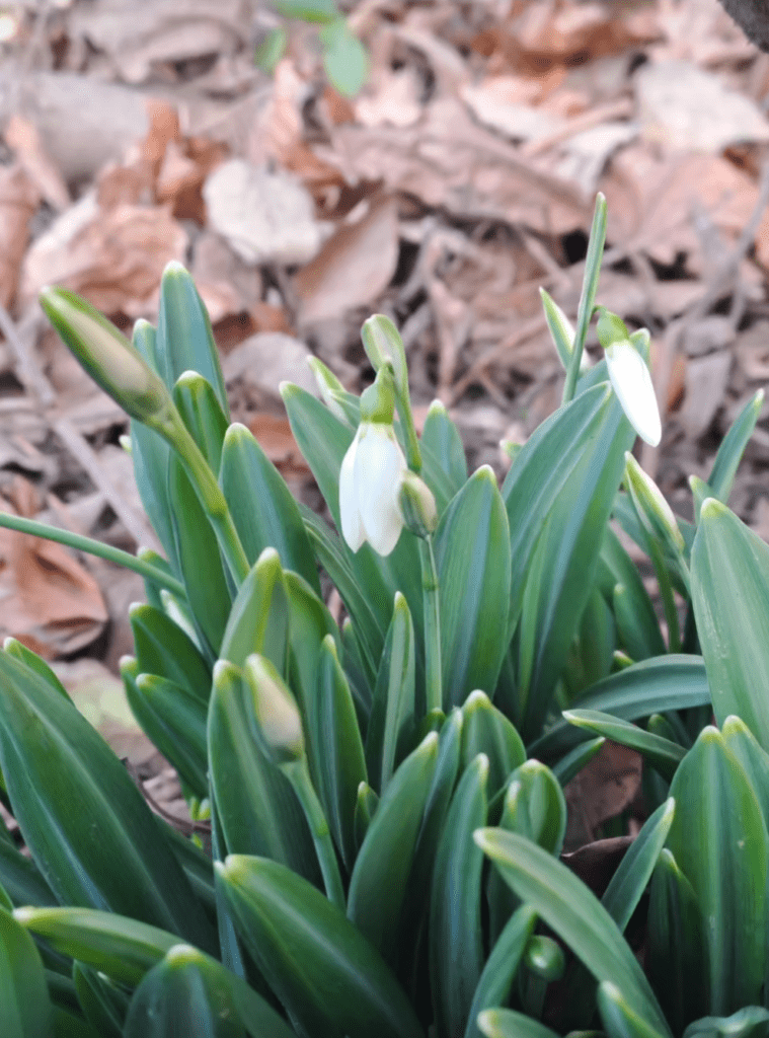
(1) How far is it from the green stem at (x=587, y=294) over to the green and white bud sheath at (x=141, y=403)?
A: 6.3 inches
B: 1.4 inches
C: 3.8 inches
D: 2.4 inches
Solution: C
(2) Find the depth of the green stem at (x=587, y=294).
A: 11.0 inches
B: 5.7 inches
C: 21.4 inches
D: 41.6 inches
Solution: A
(3) depth of the green leaf at (x=722, y=866)
A: 43.1 inches
B: 16.0 inches
C: 9.8 inches
D: 26.3 inches
Solution: C
(4) In terms of distance from the camera, does point (x=580, y=511) exceed the green and white bud sheath at (x=141, y=403)?
A: Yes
B: No
Solution: A
(5) Which is nearer to the camera, would you say: point (x=476, y=678) or the snowdrop flower at (x=372, y=488)?
A: point (x=476, y=678)
B: the snowdrop flower at (x=372, y=488)
Solution: B
(6) What's the distance to the flower stem at (x=432, y=628) from the camera position?
A: 15.4 inches
B: 10.3 inches
C: 23.2 inches
D: 6.8 inches
Solution: B
(7) For this image, determine the depth of point (x=527, y=470).
A: 6.1 inches
B: 11.7 inches
Solution: B
(8) Estimate depth: point (x=273, y=728).
A: 8.4 inches
B: 4.2 inches
Solution: A
